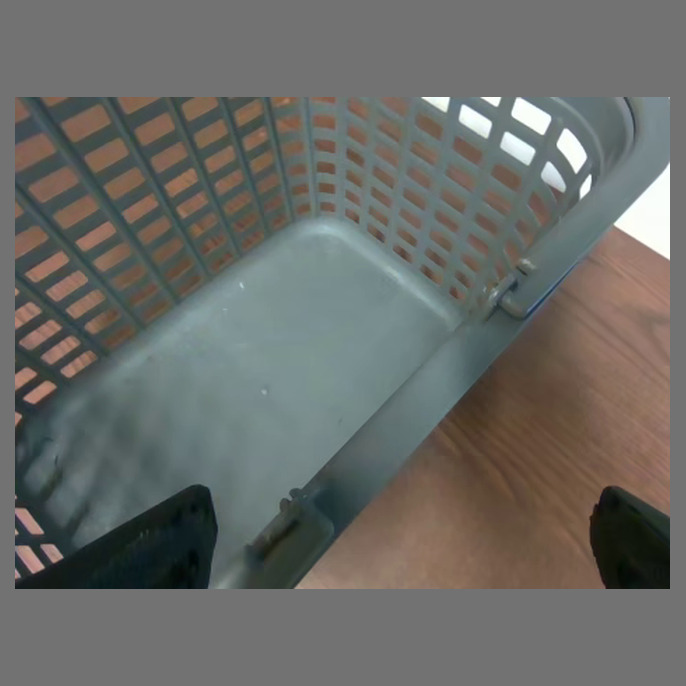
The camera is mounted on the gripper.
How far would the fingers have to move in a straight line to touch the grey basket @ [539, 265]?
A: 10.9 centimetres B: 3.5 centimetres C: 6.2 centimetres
A
